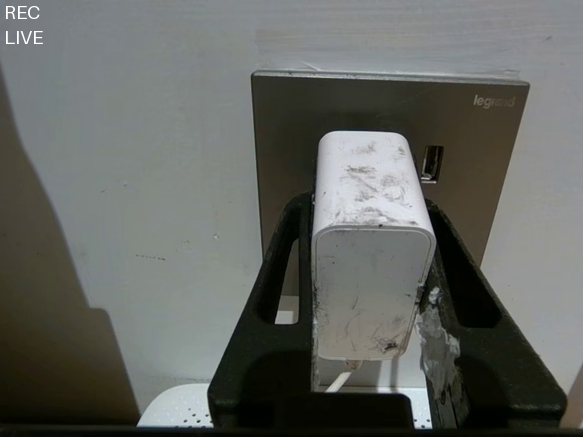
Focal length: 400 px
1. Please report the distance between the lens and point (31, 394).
24.9 centimetres
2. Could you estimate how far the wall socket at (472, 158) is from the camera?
13.3 centimetres
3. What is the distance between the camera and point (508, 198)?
14.6 centimetres
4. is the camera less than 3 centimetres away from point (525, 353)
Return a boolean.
false
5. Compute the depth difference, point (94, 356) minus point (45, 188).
4.9 centimetres
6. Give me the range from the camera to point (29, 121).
16.2 centimetres
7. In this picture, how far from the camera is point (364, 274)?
9.9 centimetres
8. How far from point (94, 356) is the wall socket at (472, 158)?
21.7 centimetres
